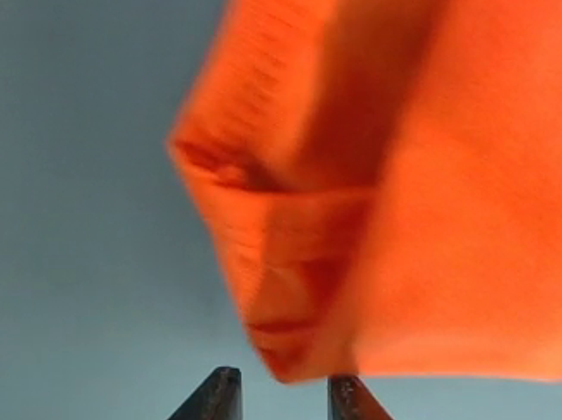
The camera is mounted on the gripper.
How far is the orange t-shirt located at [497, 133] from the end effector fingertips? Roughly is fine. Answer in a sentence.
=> The Euclidean distance from the gripper fingertips to the orange t-shirt is 7 centimeters.
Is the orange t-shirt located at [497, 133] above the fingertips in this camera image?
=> Yes.
